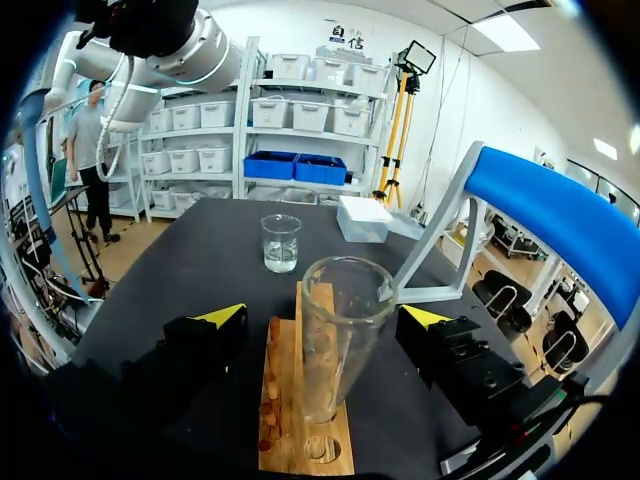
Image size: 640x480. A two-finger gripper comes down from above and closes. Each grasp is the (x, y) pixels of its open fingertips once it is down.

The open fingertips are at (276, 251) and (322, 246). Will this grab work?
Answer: No

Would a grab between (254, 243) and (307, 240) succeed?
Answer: Yes

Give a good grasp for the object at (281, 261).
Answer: [[255, 238], [305, 239]]

